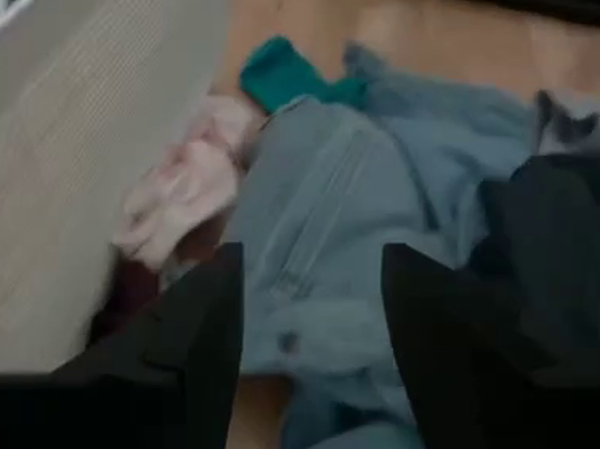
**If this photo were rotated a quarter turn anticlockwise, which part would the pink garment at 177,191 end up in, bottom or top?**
Bottom.

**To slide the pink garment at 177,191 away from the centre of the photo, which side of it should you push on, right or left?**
Right.

